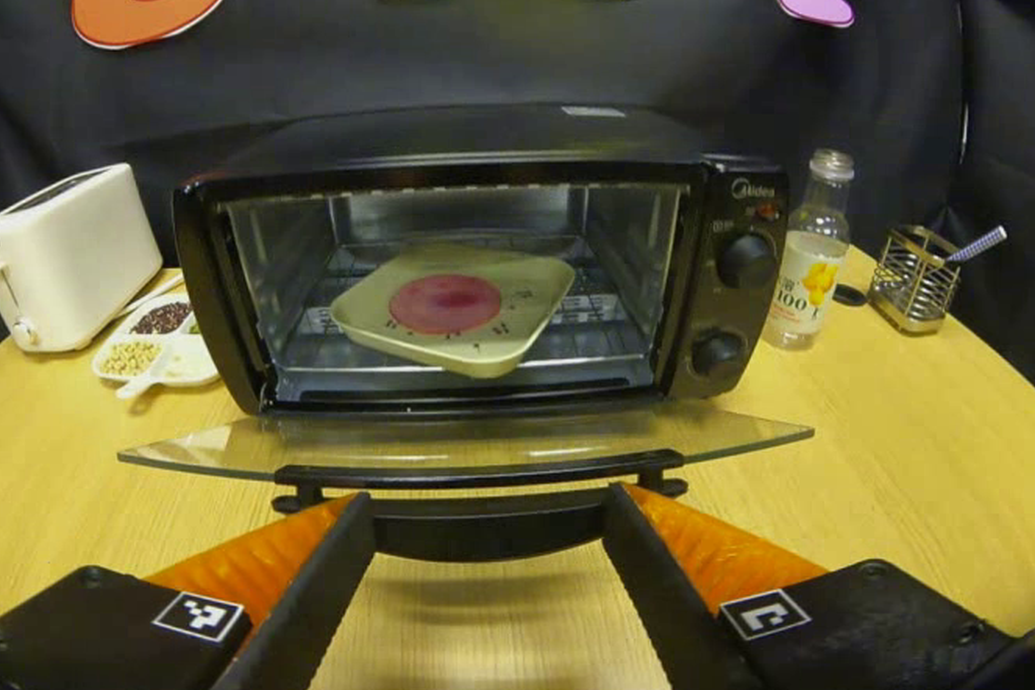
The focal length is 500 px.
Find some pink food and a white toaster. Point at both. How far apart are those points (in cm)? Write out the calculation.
Pink food: pixel (441, 305), depth: about 33.4 cm
White toaster: pixel (66, 250), depth: about 34.2 cm
Gap across the image: about 37.0 cm
Depth gap = 34.2 - 33.4 = 0.8 cm
Total distance = sqrt(gap across the image^2 + depth gap^2) = sqrt(37.0^2 + 0.8^2) = 37.0 cm
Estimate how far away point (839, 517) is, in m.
0.219
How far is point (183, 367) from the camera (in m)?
0.349
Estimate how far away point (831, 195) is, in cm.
31.7
